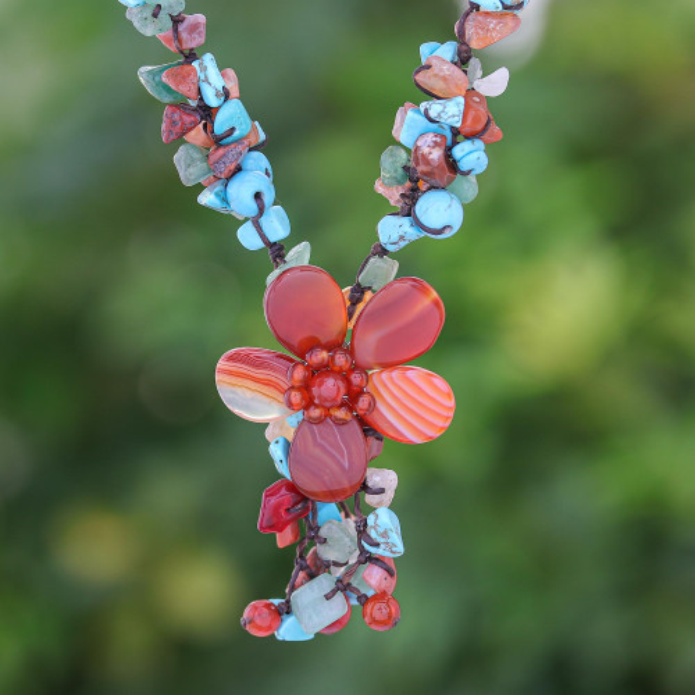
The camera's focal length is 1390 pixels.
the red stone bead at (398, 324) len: 2.4 cm
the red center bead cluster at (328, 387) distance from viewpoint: 31.1 cm
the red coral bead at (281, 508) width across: 1.0 cm
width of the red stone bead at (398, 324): 1.7 cm
